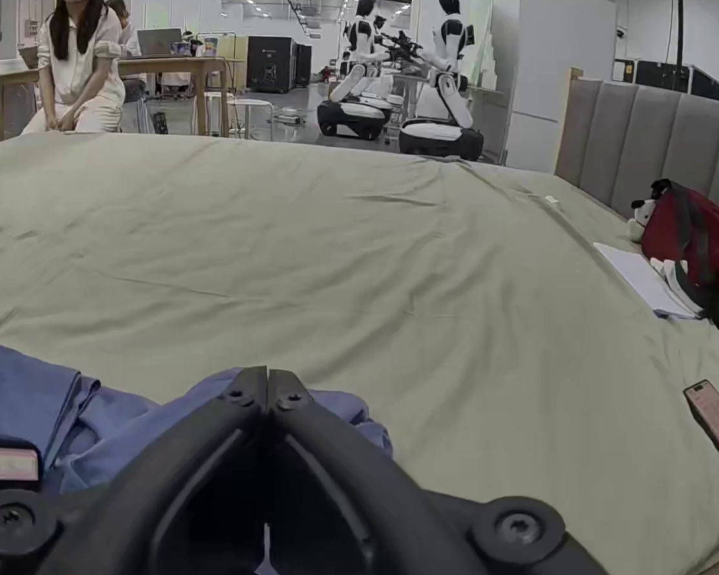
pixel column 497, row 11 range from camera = 2784 millimetres
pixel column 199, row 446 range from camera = 71 millimetres
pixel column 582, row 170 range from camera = 1003 millimetres
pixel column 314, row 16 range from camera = 6262 millimetres
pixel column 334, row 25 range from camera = 6415 millimetres
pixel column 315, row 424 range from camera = 84 millimetres
